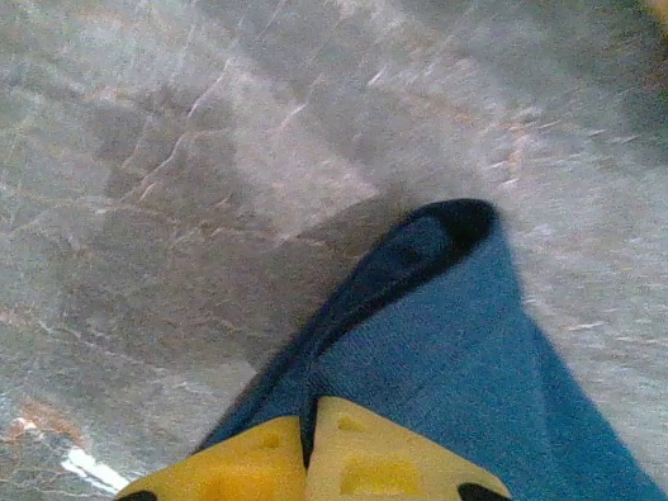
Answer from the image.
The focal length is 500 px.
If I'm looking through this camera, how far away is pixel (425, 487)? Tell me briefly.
Depth: 6.5 cm.
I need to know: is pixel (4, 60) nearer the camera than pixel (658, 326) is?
yes
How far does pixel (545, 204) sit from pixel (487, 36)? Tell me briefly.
Around 5.0 cm.
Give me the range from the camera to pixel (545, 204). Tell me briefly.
14.5 cm from the camera.
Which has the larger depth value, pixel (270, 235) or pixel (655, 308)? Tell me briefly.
Farther: pixel (655, 308)
